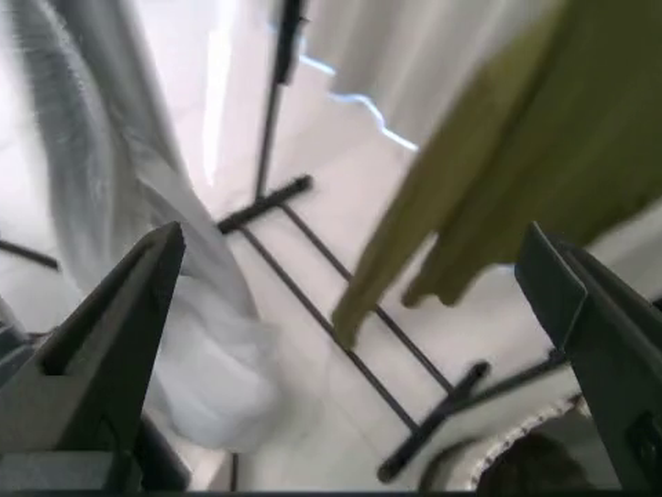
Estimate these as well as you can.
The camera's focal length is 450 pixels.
- nearer item, the surface at (x=440, y=418) vs the surface at (x=261, y=60): the surface at (x=440, y=418)
- nearer item, the surface at (x=353, y=151) vs the surface at (x=453, y=265): the surface at (x=453, y=265)
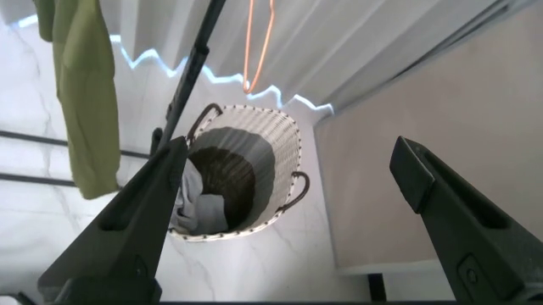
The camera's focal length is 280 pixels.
- nearer item, the surface at (x=196, y=113) vs the surface at (x=394, y=255): the surface at (x=394, y=255)
